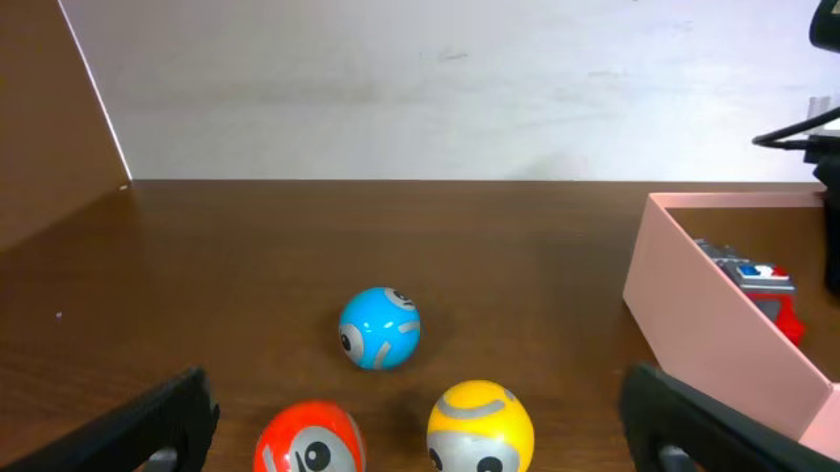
Quick check: is the blue ball at x=381, y=316 more than 100 mm wide?
Options: No | Yes

No

Toward which side of the frame must the yellow ball at x=479, y=433 be moved to get to the red ball at x=310, y=441? Say left or right.
Options: left | right

left

So if the red ball at x=310, y=441 were to go to where the blue ball at x=381, y=316 is, what's that move in the camera's left/right, up/down and forward/back?
Options: right by 27 mm, down by 46 mm, forward by 86 mm | left by 27 mm, down by 46 mm, forward by 86 mm | left by 27 mm, up by 46 mm, forward by 86 mm | right by 27 mm, up by 46 mm, forward by 86 mm

right by 27 mm, up by 46 mm, forward by 86 mm

